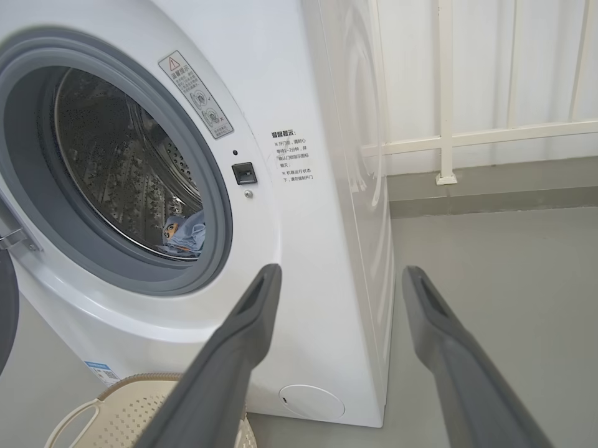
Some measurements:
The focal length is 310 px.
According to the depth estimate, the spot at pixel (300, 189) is 287mm from the camera.
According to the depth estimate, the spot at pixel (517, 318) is 589mm from the camera.
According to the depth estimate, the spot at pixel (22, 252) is 488mm from the camera.
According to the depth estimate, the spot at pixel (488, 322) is 601mm from the camera.
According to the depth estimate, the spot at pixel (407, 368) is 560mm from the camera.
